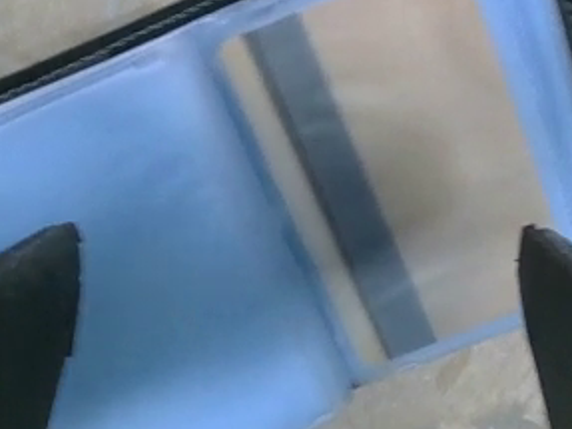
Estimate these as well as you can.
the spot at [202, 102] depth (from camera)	16.0 cm.
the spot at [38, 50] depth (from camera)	15.8 cm.
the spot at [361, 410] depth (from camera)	20.5 cm.
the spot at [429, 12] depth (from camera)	15.3 cm.
